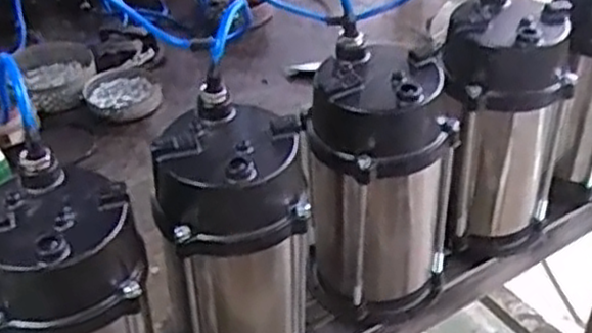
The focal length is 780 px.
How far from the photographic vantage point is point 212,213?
0.578 meters

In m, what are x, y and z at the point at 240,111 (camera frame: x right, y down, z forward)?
(-0.044, -0.044, 0.621)

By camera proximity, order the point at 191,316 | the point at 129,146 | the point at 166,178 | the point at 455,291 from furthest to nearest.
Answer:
the point at 129,146 → the point at 455,291 → the point at 191,316 → the point at 166,178

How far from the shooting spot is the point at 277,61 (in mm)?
1162

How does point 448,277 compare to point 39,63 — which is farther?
point 39,63

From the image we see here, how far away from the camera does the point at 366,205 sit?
26.55 inches

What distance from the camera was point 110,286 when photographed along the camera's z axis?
540 mm

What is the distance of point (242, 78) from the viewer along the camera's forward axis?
113.3 cm

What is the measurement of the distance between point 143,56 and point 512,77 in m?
0.608

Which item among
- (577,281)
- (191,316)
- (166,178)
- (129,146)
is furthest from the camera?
(577,281)

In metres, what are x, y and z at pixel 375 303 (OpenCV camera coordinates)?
(0.077, 0.134, 0.757)

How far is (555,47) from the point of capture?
69.5cm

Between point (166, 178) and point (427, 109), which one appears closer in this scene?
point (166, 178)

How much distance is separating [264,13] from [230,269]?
622mm

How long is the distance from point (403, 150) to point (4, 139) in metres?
0.570

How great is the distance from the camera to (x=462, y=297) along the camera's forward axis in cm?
82.4

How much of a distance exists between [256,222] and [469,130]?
0.853 feet

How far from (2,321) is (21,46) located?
724mm

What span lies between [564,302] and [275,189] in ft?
4.044

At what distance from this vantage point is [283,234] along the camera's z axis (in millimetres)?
596

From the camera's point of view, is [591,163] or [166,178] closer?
[166,178]

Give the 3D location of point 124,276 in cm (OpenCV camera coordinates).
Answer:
(-12.0, 7.7, 54.3)

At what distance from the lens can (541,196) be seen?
813 mm
